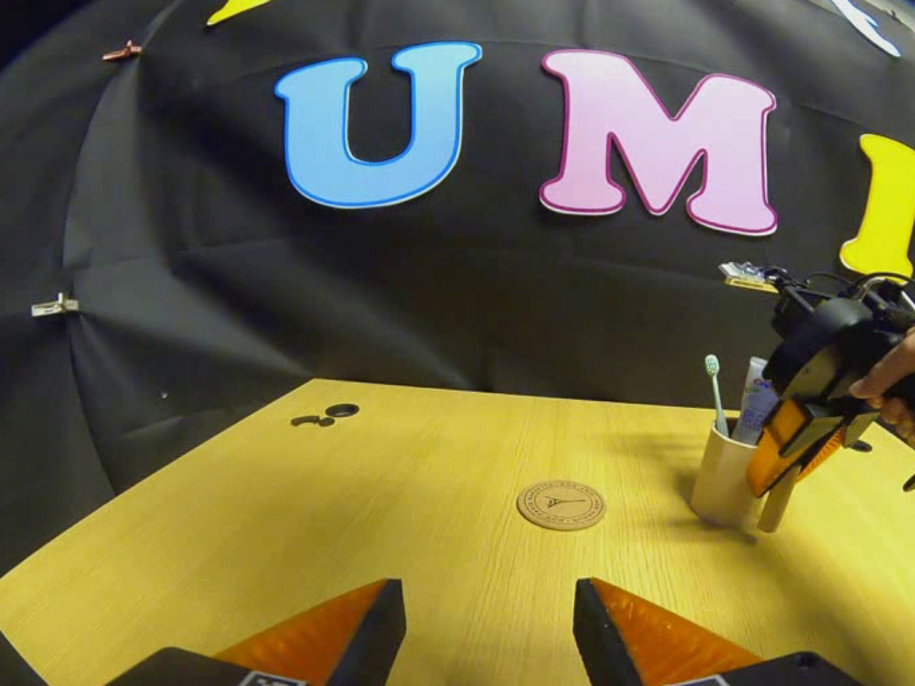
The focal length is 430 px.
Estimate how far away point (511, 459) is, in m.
0.53
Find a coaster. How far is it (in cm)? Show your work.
Position in the image: (561, 504)
Endpoints: (517, 499), (605, 510)
Apparent size = √((605 − 517)² + (510 − 499)²) = 89 px
Physical size ≈ 9.2 cm
Depth = focal length × physical size ÷ apparent size = 430 × 9.2 ÷ 89 = 44.4 cm
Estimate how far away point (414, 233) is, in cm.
58.9
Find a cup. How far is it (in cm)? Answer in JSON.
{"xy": [723, 482], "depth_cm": 36.9}
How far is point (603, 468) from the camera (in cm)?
50.5
